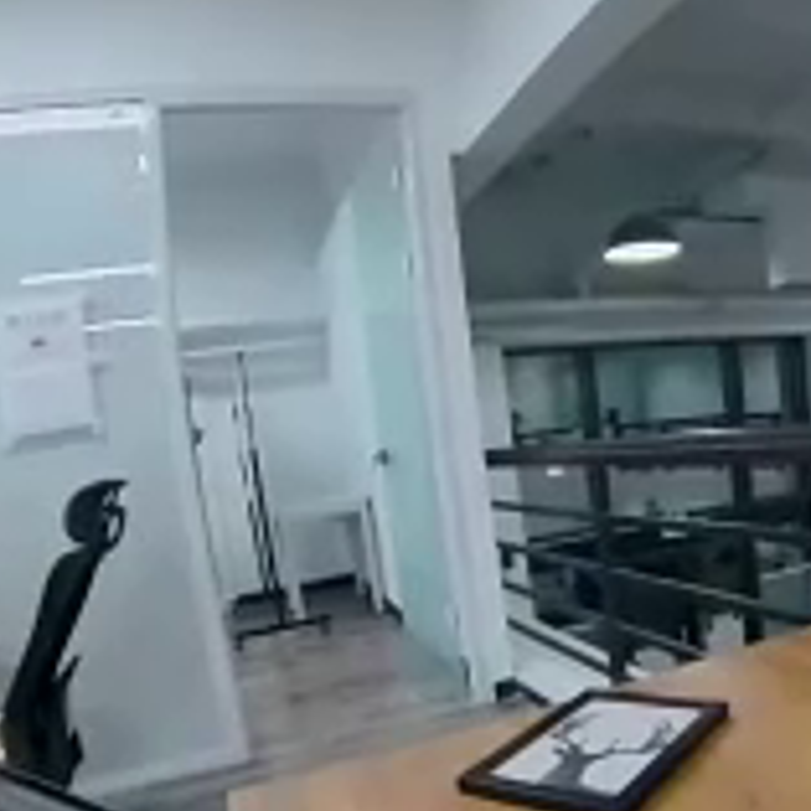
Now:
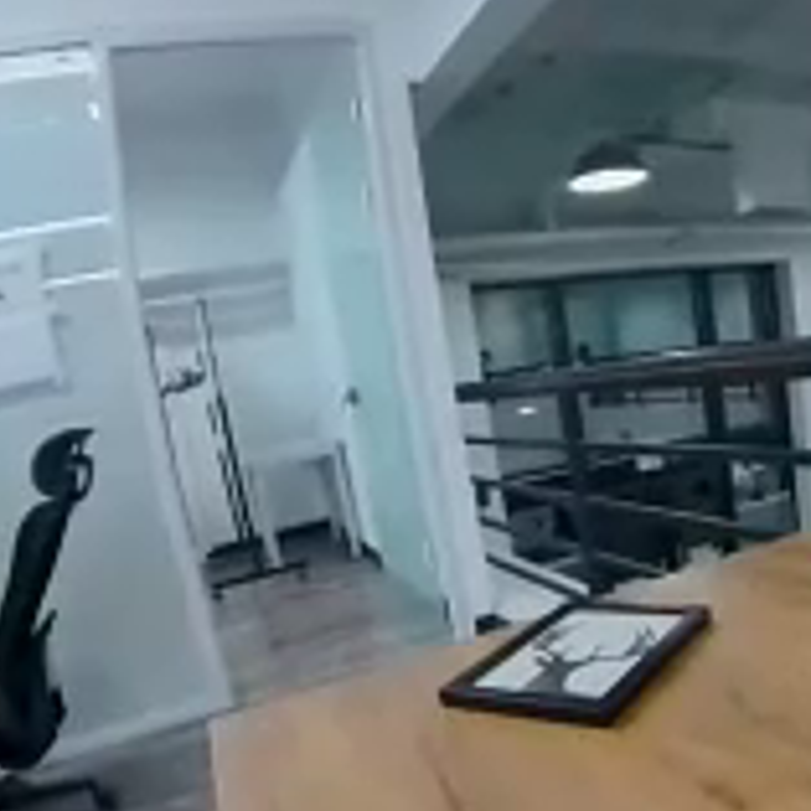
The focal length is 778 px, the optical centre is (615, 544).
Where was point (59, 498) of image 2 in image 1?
[90, 546]
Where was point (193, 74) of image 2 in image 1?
[241, 135]
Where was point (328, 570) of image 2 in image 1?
[350, 625]
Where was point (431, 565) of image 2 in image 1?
[452, 627]
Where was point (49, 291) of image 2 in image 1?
[90, 338]
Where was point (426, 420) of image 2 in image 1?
[454, 486]
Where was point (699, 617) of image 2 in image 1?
[717, 712]
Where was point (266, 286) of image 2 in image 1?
[302, 343]
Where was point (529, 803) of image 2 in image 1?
out of view
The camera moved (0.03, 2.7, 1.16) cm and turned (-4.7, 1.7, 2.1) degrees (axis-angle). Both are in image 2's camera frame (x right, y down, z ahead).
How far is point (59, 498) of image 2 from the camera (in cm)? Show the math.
In image 1: (90, 546)
Lens distortion: too large to triangulate
Depth by eye ~ 170.6 cm
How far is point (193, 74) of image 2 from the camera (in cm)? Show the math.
In image 1: (241, 135)
Lens distortion: too large to triangulate
Depth by eye ~ 247.8 cm
